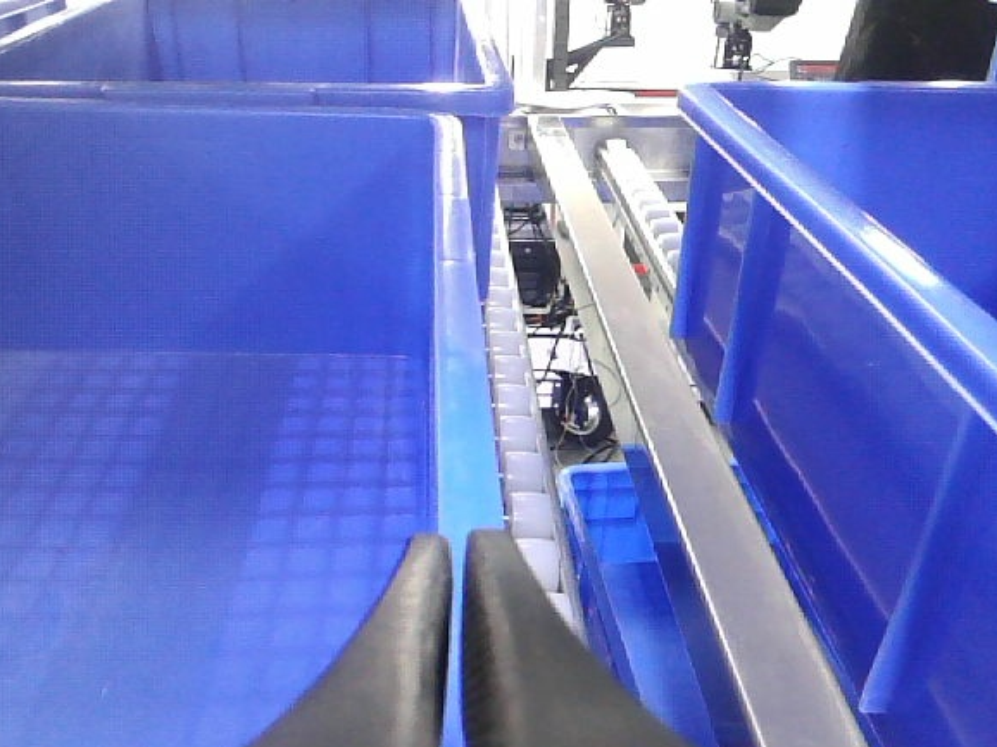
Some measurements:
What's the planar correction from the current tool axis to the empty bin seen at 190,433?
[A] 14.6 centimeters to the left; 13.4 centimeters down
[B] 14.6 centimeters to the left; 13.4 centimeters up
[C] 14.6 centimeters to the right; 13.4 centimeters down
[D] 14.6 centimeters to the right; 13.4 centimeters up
[A] 14.6 centimeters to the left; 13.4 centimeters down
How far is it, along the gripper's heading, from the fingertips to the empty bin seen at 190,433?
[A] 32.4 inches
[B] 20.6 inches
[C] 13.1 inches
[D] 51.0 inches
[C] 13.1 inches
